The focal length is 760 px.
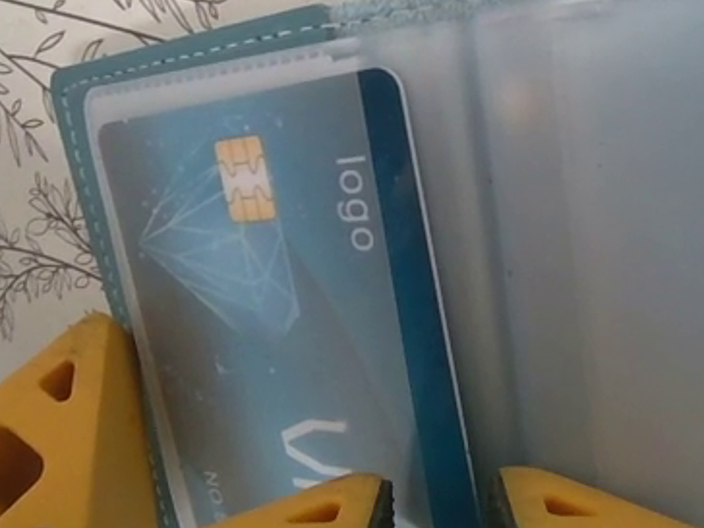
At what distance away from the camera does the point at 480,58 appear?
86mm

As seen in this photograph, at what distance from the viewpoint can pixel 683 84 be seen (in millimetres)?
73

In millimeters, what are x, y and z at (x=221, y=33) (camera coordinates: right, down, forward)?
(-18, -32, 107)

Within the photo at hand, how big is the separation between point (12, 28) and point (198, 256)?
60 millimetres

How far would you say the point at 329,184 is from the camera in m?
0.094

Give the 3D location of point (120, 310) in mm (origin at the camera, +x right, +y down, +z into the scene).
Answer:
(-36, 7, 127)

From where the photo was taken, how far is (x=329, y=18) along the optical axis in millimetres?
95

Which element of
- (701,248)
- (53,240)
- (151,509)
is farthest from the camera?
(53,240)

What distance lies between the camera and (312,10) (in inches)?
3.85

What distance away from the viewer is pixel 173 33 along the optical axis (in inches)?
4.51

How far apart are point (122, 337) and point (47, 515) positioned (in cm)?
3.1

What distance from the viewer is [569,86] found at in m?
0.081

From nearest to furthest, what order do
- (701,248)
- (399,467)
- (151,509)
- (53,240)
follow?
(701,248) < (399,467) < (151,509) < (53,240)

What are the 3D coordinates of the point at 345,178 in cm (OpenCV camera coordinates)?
(-0.1, -1.0, 9.3)

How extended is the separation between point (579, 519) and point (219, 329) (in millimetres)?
58

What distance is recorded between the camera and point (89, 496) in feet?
0.344

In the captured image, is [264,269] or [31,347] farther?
[31,347]

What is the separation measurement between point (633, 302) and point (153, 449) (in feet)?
0.279

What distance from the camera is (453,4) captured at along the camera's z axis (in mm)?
87

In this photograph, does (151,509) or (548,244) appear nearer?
(548,244)

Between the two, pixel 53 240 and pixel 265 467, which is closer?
pixel 265 467

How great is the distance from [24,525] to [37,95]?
72 millimetres
